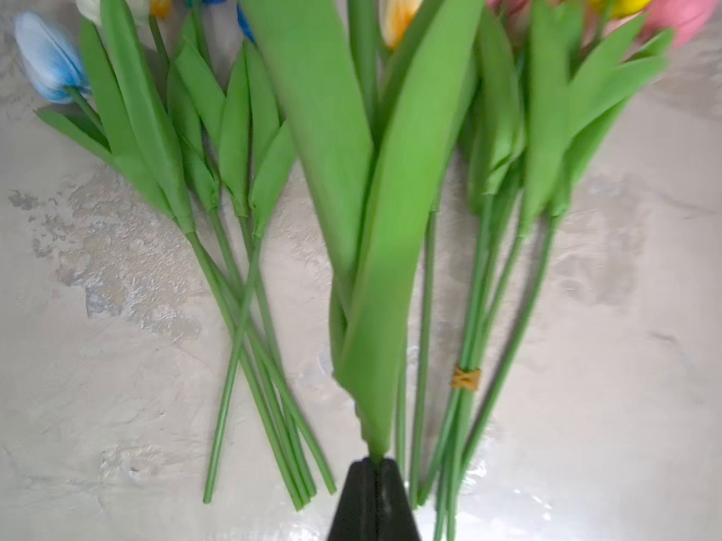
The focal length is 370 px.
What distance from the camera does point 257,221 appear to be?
0.22 meters

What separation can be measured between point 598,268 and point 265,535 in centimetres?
25.2

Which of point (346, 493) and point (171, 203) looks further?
point (171, 203)

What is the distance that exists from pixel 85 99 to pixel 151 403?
7.06 inches

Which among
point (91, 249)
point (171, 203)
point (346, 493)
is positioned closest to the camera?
point (346, 493)

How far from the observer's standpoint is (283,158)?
22.1 centimetres

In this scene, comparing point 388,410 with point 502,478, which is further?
point 502,478

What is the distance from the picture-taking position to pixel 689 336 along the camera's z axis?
22.0 cm

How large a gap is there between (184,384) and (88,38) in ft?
0.62

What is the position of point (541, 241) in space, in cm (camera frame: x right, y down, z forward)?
(11.3, -1.7, 22.5)

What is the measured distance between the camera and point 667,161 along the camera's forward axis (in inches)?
8.99

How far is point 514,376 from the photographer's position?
0.726 ft

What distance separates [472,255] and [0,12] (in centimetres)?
34.1

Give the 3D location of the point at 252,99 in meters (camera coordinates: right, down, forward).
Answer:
(-0.065, -0.097, 0.225)

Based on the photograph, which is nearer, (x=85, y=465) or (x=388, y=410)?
(x=388, y=410)

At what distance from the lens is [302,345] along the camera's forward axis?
0.23 metres

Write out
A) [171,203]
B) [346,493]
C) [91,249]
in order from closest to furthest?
1. [346,493]
2. [171,203]
3. [91,249]

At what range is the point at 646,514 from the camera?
0.700 feet

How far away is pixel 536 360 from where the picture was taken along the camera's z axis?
222 mm

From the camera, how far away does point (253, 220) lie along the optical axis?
0.23m

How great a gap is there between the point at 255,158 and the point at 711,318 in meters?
0.29

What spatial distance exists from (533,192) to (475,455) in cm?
14.7

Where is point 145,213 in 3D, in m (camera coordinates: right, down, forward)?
(-0.135, -0.033, 0.236)
